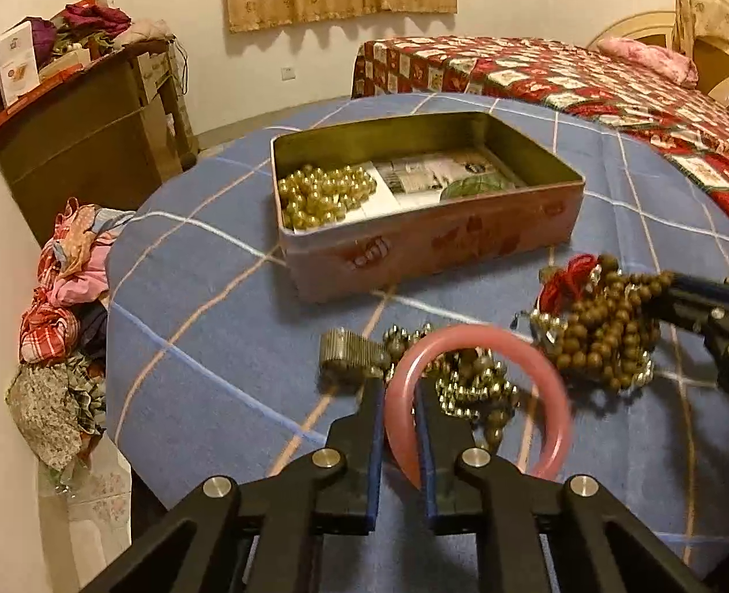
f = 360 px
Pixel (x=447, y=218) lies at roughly 0.183 metres from the camera.
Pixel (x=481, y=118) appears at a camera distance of 0.292 metres.
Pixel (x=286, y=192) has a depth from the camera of 0.259 metres.
